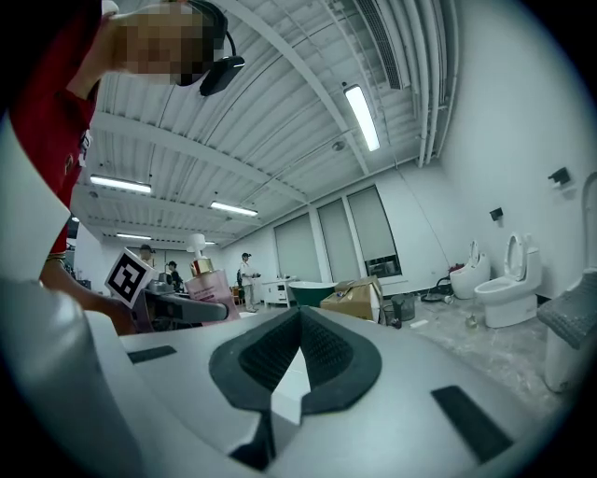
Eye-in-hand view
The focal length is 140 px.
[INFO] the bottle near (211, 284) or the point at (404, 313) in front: The bottle near (211, 284)
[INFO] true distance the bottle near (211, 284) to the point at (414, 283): 3.44 m
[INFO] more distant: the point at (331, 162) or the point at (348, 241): The point at (348, 241)
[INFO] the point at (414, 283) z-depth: 2.37 m
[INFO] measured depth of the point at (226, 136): 1.73 m
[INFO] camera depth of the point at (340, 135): 1.79 m
